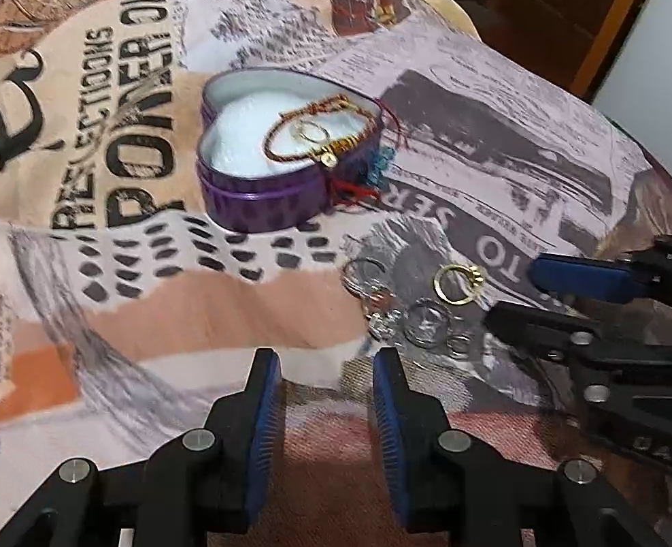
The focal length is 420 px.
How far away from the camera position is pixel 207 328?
0.141 meters

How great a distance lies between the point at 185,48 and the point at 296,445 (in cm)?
26.6

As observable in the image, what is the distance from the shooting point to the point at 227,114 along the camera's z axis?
0.722ft

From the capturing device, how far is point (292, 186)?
0.584 feet

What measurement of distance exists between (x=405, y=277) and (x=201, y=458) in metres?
0.130

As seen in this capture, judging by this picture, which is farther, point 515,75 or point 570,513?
point 515,75

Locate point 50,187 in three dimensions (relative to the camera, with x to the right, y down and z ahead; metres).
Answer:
(-0.149, -0.043, 0.178)

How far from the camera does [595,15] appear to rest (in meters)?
1.298

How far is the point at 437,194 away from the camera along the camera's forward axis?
21.1 cm

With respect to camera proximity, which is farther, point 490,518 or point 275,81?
point 275,81

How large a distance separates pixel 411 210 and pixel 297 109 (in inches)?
3.34

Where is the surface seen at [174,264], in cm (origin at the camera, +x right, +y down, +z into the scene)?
(-6.6, -0.3, 16.1)

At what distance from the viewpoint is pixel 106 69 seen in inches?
9.45

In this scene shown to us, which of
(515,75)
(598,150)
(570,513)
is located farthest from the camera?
(515,75)

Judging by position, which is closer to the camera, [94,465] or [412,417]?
[94,465]

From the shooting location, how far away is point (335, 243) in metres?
0.194

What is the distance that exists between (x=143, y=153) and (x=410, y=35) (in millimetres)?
262

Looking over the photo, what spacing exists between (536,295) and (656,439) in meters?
0.106

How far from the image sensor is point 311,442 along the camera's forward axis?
0.418 feet

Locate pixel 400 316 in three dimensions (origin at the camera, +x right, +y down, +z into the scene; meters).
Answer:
(0.027, 0.018, 0.175)

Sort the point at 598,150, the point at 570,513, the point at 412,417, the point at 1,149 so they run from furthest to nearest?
the point at 598,150 → the point at 1,149 → the point at 412,417 → the point at 570,513

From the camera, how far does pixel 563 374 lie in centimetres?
15.6
